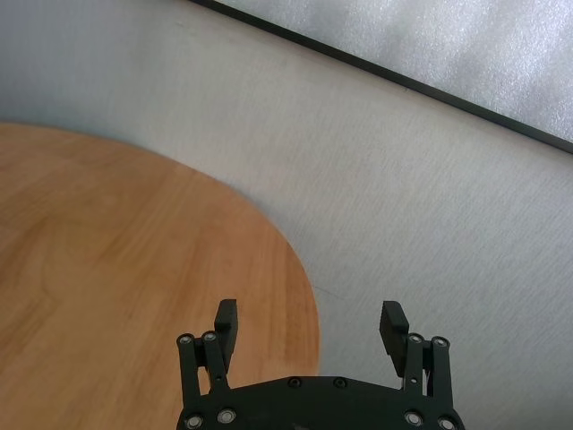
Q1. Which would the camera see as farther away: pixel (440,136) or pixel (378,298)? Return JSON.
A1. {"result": "pixel (378,298)"}

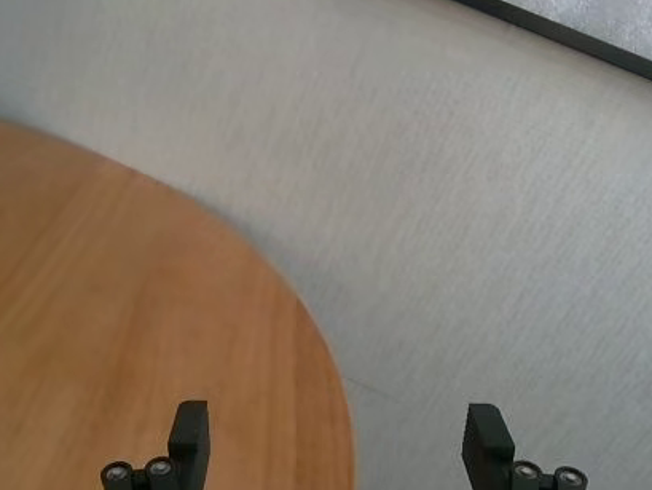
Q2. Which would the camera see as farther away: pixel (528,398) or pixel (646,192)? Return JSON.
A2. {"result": "pixel (528,398)"}

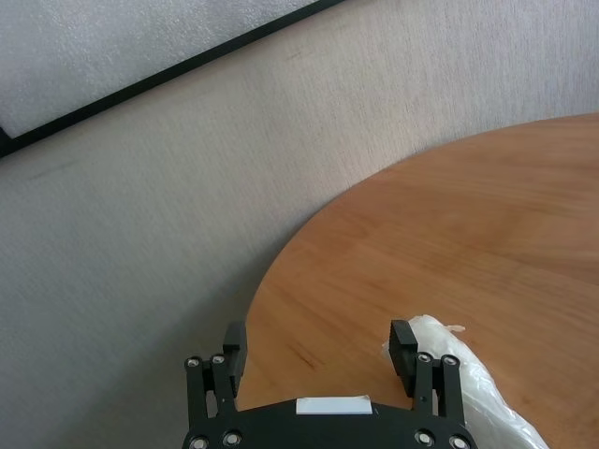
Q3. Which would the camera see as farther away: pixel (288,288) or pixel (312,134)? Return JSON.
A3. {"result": "pixel (312,134)"}

